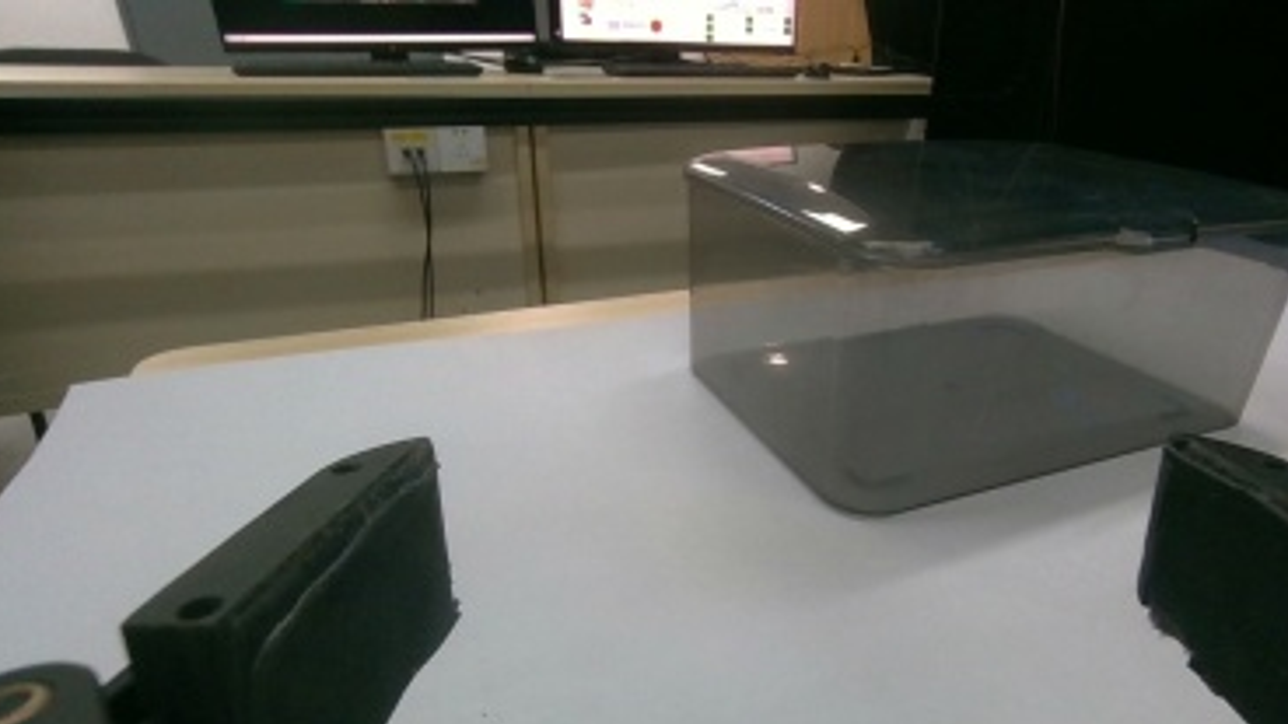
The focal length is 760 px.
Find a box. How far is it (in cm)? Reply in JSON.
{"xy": [981, 316], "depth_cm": 25.3}
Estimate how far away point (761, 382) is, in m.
0.31
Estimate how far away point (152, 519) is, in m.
0.27
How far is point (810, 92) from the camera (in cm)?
131.1
